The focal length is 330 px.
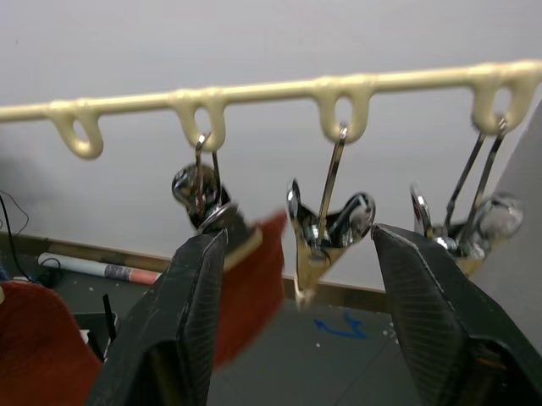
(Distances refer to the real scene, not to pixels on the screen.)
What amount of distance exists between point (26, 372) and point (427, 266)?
0.22 meters

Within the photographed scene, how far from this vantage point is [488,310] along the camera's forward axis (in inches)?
2.49

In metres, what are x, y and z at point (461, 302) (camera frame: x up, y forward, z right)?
(-0.020, 0.065, 0.038)

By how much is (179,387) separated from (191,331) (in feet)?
0.04

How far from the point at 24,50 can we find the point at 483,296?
3.499 feet

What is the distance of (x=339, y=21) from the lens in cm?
68.8

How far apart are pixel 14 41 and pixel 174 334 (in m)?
1.05

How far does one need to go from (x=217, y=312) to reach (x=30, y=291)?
0.15 m

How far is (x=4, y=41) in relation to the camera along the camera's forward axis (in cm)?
80.5

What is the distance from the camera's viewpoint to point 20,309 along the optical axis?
0.17 meters

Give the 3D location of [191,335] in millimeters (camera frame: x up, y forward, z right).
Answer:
(-26, 64, -15)

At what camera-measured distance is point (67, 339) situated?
0.626 feet

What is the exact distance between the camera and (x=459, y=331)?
6.1 cm

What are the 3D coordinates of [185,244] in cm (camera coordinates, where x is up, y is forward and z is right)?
(-1.2, 8.8, -2.3)

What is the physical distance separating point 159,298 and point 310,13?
2.472ft

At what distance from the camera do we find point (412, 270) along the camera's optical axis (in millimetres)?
77

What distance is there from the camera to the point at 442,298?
0.218ft

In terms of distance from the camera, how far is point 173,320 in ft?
0.20
